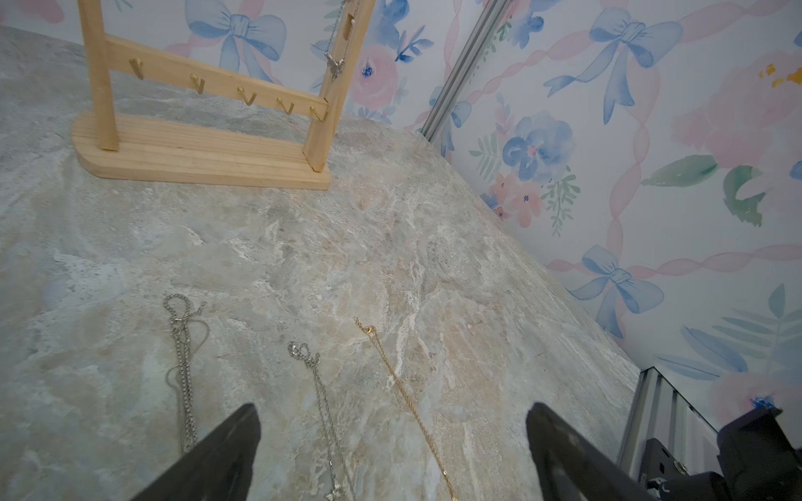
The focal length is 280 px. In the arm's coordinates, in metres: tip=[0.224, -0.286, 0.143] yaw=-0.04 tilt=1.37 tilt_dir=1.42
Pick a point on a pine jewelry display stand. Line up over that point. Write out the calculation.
Pine jewelry display stand: at (126, 147)
Where the gripper would land: below the image
Gap right in the image ≈ -0.229 m
Gap up in the image ≈ 0.226 m
Image right, in the arm's axes = (cos(yaw), sin(yaw)) = (cos(-0.04), sin(-0.04)) = (0.999, -0.040)
Image up, in the arm's axes = (-sin(yaw), cos(yaw)) = (0.040, 0.999)
Move = gap right × image right + gap up × image up = -0.229 × (0.999, -0.040) + 0.226 × (0.040, 0.999) = (-0.220, 0.235) m
Goal = tip + move = (0.224, -0.286) + (-0.220, 0.235) = (0.004, -0.051) m
Distance to move = √((-0.220)² + 0.235²) = 0.322 m
Lined up before moving (within 0.02 m)? 0.322 ≥ 0.02, so no
